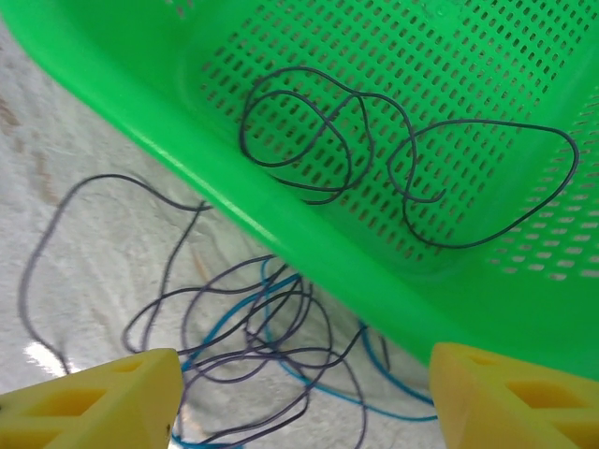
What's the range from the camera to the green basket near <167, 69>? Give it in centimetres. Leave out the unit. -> 19.3
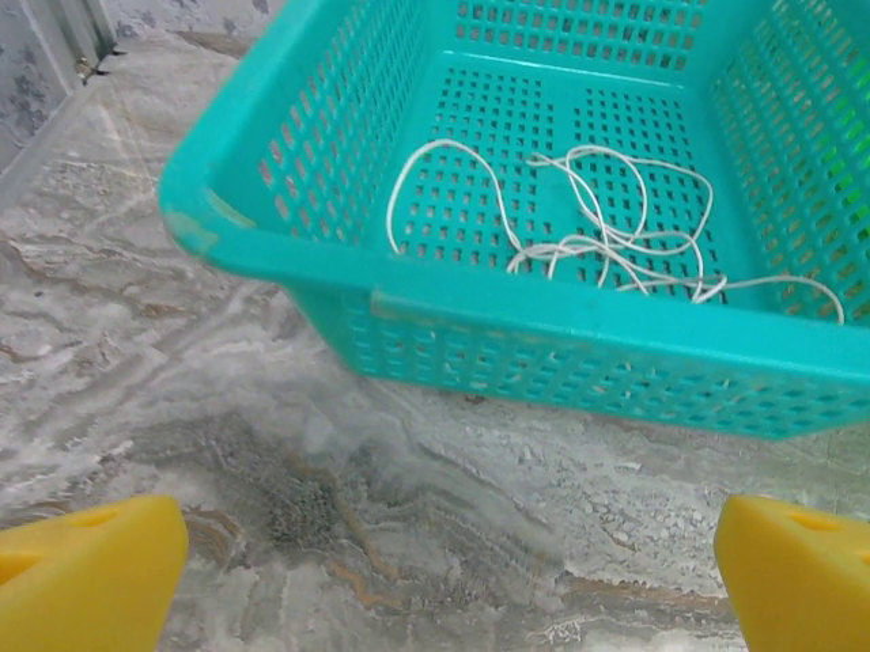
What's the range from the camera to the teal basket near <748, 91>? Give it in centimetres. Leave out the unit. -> 32.1
